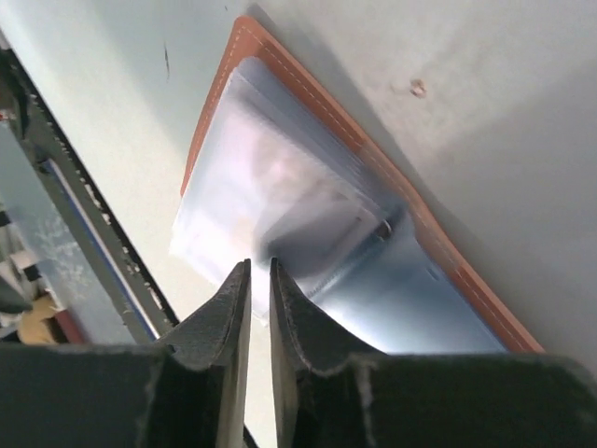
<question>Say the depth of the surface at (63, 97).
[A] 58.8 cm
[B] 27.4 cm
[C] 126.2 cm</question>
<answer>[B]</answer>
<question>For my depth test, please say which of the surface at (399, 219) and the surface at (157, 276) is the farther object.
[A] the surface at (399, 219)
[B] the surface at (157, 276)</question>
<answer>[B]</answer>
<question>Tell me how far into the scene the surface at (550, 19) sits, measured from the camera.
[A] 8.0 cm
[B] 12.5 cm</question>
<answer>[A]</answer>
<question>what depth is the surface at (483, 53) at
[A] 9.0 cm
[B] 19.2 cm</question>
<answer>[A]</answer>
